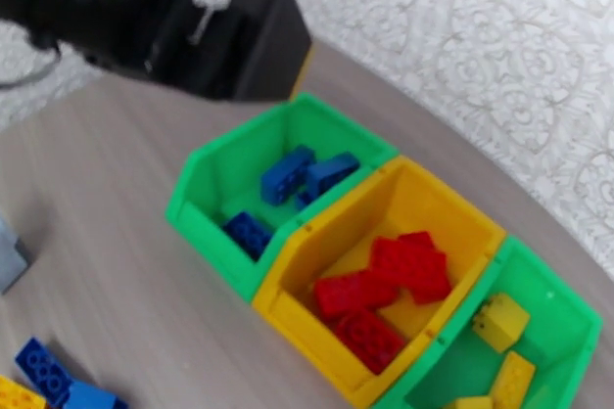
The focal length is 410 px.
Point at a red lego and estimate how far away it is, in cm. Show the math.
Position in the image: (340, 295)
Endpoints: (317, 301), (388, 283)
Apparent size = sqrt((388 - 317)^2 + (301 - 283)^2) = 73 px
True size: about 6.1 cm
Depth = focal length * true size / apparent size = 410 * 6.1 / 73 = 34.3 cm
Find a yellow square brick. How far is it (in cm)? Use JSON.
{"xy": [516, 372], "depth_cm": 30.2}
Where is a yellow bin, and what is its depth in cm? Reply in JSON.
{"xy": [402, 198], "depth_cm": 36.9}
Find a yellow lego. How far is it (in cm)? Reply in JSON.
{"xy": [500, 322], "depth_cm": 30.7}
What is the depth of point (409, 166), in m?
0.343
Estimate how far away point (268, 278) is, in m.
0.306
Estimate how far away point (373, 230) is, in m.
0.393
